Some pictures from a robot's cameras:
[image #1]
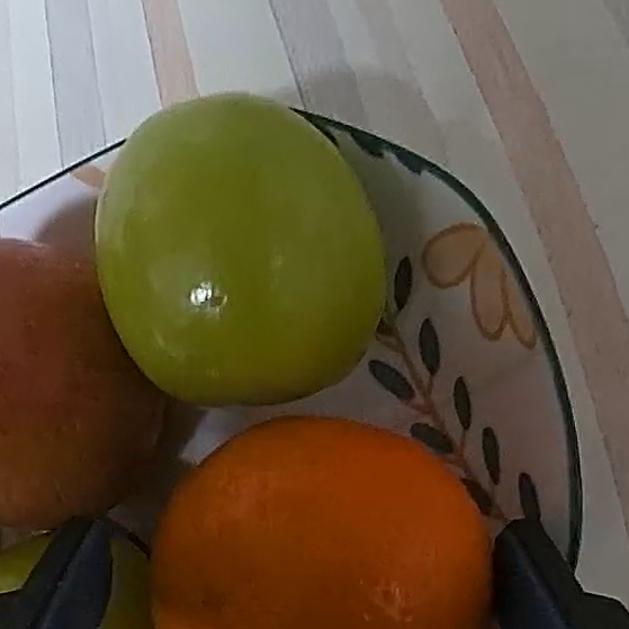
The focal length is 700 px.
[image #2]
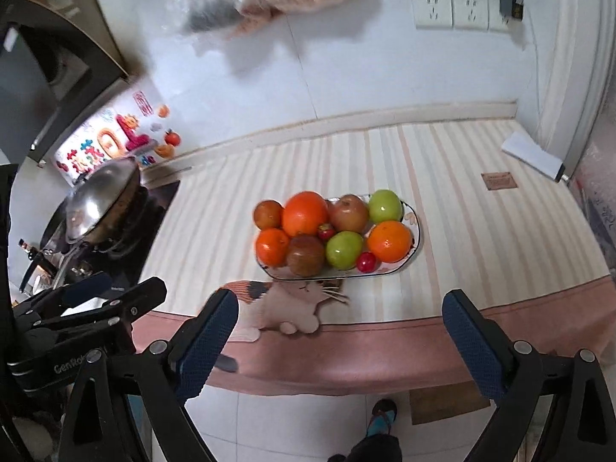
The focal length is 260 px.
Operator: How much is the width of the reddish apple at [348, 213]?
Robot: Maybe 61 millimeters.
